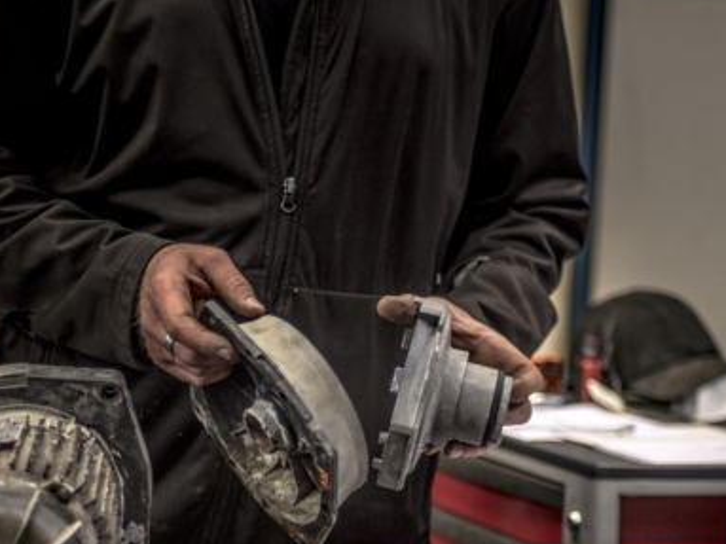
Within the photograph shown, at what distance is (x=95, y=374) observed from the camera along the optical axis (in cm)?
123

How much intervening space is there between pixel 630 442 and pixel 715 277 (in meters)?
1.27

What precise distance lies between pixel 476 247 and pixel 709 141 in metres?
1.85

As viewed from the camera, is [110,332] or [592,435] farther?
[592,435]

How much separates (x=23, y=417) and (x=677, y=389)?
1.56 metres

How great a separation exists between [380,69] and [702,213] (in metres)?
2.00

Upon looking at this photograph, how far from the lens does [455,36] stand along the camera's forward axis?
1551 millimetres

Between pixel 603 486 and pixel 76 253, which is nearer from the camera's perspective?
pixel 76 253

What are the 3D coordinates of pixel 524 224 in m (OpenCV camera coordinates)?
(0.19, -0.05, 1.63)

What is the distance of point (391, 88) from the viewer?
150 cm

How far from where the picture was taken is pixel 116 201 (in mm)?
1450

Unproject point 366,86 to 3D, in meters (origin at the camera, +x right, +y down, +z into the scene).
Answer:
(0.00, -0.20, 1.49)

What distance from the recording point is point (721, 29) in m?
3.29

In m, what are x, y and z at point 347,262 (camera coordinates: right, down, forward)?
(-0.02, -0.01, 1.50)

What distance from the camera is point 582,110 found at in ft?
10.7

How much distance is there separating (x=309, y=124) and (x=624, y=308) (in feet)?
4.49

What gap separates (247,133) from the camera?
1.46 m

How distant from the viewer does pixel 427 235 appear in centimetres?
155

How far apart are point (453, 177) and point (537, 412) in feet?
3.06

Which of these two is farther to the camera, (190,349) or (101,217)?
(101,217)

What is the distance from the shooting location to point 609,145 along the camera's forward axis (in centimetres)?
326

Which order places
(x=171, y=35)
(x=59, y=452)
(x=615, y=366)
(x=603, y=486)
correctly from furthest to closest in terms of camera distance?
(x=615, y=366) → (x=603, y=486) → (x=171, y=35) → (x=59, y=452)

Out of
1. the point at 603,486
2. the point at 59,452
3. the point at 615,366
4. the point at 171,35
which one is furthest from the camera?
the point at 615,366
